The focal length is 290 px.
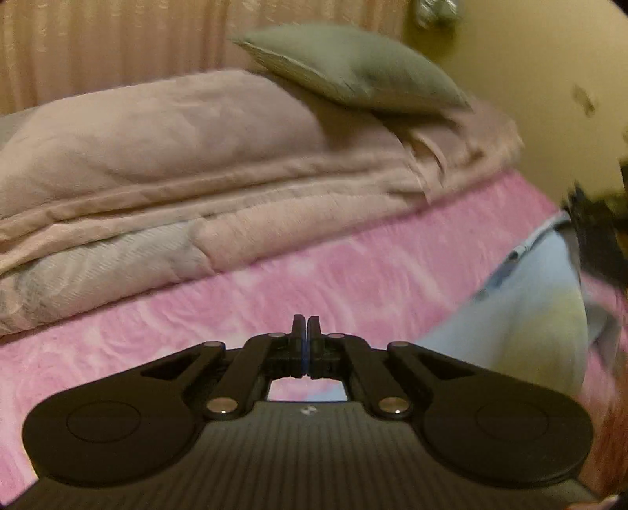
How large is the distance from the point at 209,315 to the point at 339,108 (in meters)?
0.344

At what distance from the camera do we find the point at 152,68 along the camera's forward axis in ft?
3.250

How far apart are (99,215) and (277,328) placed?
238 millimetres

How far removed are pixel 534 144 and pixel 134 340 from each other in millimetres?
2011

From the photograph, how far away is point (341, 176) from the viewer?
0.417m

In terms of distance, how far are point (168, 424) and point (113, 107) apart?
41.8cm

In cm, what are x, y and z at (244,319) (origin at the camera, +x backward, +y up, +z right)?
(-32.1, -7.3, -7.1)

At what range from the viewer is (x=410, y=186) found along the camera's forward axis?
0.464m

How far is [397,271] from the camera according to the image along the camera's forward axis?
0.409 meters

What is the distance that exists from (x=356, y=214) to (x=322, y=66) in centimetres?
22.0

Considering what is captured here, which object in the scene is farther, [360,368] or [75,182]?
[75,182]

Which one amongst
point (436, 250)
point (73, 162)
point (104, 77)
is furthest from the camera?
point (104, 77)

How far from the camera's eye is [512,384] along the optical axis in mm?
59

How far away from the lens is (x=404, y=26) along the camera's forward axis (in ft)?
4.652

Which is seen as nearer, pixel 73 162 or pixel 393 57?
pixel 73 162

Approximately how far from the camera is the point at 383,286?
385 millimetres

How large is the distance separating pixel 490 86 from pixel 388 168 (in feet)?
5.452

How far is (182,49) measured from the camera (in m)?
0.998

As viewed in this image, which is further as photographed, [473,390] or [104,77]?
[104,77]

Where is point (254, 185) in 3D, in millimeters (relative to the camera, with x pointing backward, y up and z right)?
(-354, 84, -66)

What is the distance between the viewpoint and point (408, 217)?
507mm

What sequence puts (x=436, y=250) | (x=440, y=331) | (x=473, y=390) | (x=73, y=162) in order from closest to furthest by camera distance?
1. (x=473, y=390)
2. (x=73, y=162)
3. (x=440, y=331)
4. (x=436, y=250)

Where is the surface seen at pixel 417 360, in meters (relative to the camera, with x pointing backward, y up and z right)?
(-0.083, -0.033, 0.034)
